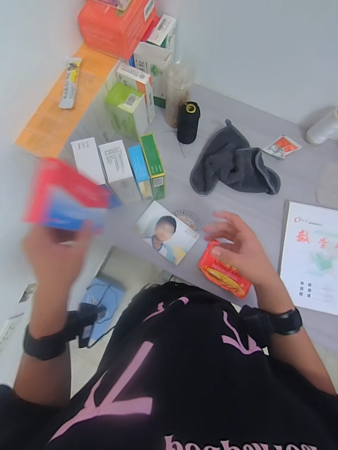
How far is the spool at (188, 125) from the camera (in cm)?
51.7
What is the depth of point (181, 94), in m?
0.477
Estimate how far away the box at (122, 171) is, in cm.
46.2
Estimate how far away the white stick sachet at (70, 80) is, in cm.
43.1
